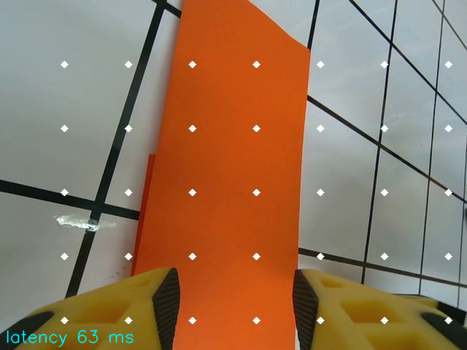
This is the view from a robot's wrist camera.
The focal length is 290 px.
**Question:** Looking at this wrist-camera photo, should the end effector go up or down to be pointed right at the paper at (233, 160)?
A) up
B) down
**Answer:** A

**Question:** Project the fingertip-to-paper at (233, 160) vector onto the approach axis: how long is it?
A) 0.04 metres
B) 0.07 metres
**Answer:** B

